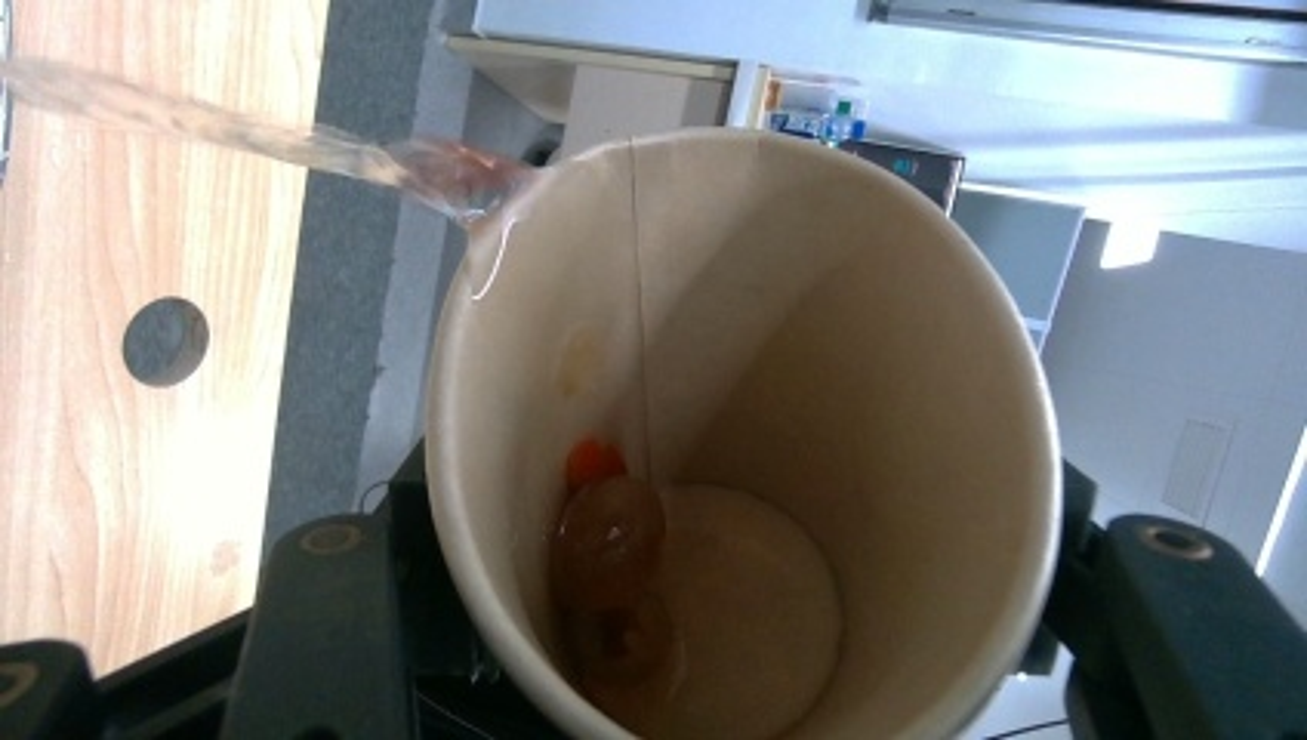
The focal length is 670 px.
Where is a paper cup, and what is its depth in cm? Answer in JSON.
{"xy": [741, 316], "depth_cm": 12.2}
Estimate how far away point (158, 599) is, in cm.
39.5
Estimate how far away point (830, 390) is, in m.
0.118
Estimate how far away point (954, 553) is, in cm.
8.5
